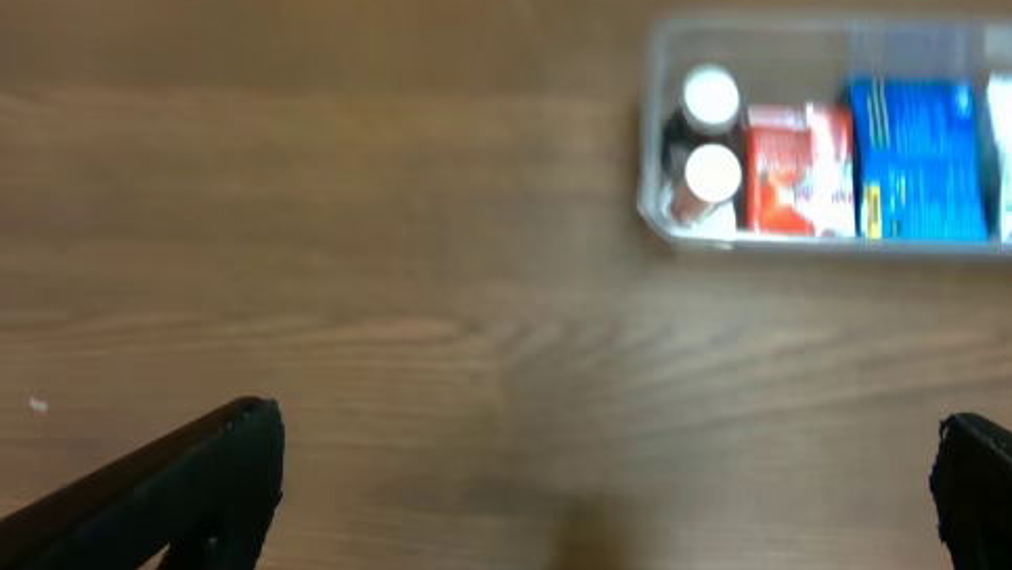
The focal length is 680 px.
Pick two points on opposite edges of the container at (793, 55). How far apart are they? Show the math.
Real size ≈ 14.4 cm
Edge pixels: (936, 255), (942, 18)
Apparent size = √((942 - 936)² + (255 - 18)²) = 237 px
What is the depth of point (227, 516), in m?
0.083
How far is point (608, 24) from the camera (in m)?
0.507
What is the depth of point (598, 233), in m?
0.472
